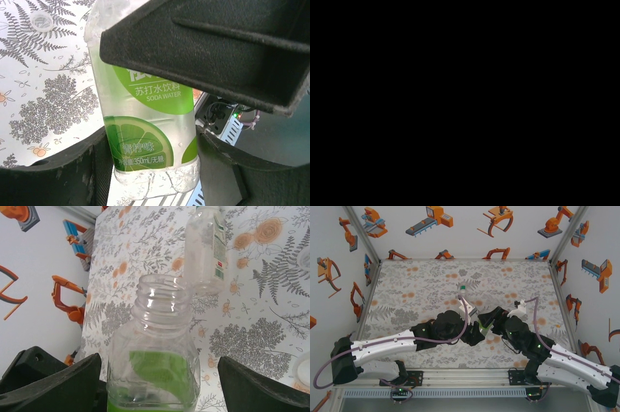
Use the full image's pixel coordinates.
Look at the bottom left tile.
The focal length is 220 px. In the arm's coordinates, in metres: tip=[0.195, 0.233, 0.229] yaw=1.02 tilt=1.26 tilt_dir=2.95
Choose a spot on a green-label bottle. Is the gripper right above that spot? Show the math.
Green-label bottle: pixel (152, 409)
Going straight down, the gripper lands at: (277, 371)
Offset right in the image ≈ 0.016 m, ignoring height (the point only appears left of the landing spot because of the viewpoint)
Offset up in the image ≈ -0.030 m
Image right, in the arm's axes = (cos(yaw), sin(yaw)) = (cos(1.02), sin(1.02)) = (0.523, 0.852)
Image up, in the arm's axes = (-sin(yaw), cos(yaw)) = (-0.852, 0.523)
Move = offset right × image right + offset up × image up = 0.016 × (0.523, 0.852) + (-0.030) × (-0.852, 0.523) = (0.034, -0.002) m
Target = tip + move = (0.195, 0.233) + (0.034, -0.002) = (0.229, 0.231) m
Distance to move = √(0.034² + (-0.002)²) = 0.034 m
Lined up (within 0.02 m)? 0.034 ≥ 0.02, so no
